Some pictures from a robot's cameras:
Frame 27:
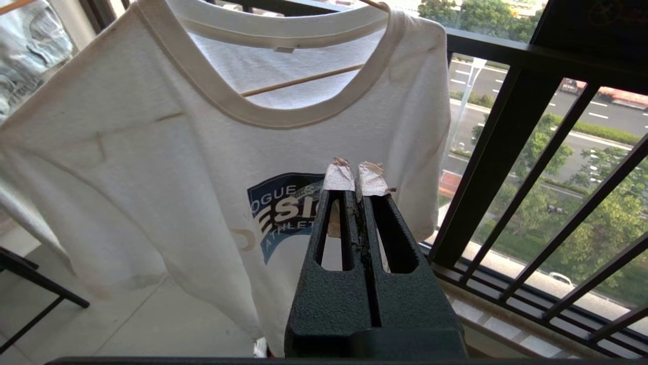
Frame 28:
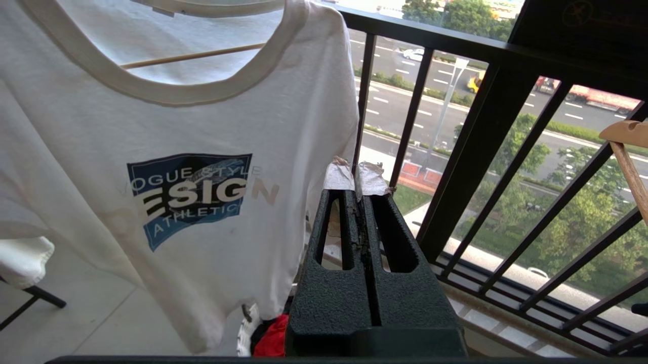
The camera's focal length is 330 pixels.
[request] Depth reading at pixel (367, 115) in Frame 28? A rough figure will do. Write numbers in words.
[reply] Seventy-seven centimetres.
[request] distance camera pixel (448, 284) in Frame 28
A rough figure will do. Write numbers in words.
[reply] Eighty-one centimetres.
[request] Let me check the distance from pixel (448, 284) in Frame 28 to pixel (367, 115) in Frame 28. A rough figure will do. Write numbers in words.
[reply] Forty-six centimetres.
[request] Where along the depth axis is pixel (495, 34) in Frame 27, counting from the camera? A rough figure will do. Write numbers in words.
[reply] Fifty-six centimetres.
